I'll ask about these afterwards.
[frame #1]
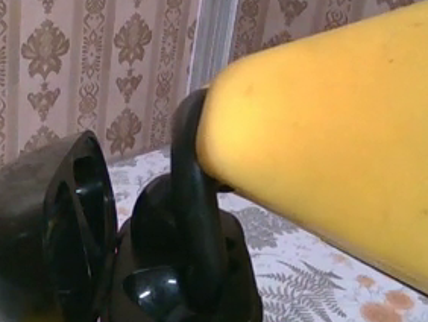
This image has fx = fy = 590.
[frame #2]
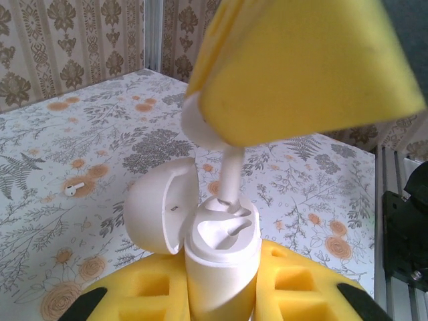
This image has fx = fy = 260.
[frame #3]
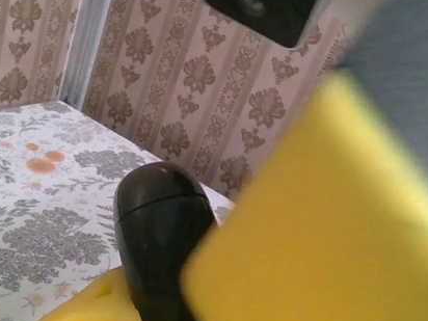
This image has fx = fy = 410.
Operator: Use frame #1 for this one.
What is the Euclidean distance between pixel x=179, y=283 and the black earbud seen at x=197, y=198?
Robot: about 1.2 cm
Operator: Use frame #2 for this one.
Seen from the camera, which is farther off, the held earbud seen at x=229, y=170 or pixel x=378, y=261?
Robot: pixel x=378, y=261
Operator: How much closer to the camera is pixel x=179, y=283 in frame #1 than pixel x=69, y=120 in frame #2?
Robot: 45.2 cm
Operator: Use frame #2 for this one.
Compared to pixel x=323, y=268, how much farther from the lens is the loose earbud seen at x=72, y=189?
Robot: about 30.5 cm
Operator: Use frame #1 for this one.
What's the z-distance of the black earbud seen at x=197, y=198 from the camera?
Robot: about 8.0 cm
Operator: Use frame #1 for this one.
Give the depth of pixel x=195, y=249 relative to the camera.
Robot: about 7.8 cm
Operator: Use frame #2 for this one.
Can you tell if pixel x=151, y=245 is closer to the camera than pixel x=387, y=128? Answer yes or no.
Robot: yes
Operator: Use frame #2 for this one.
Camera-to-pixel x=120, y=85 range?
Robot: about 70.0 cm
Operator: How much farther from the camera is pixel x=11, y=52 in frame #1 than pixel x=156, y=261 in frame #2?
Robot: 59.1 cm
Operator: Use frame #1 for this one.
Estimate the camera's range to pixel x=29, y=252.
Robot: about 6.3 cm
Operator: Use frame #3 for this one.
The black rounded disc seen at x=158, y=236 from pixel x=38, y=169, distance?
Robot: about 54.9 cm
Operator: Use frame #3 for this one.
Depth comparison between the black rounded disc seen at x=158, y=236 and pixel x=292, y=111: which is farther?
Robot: pixel x=292, y=111
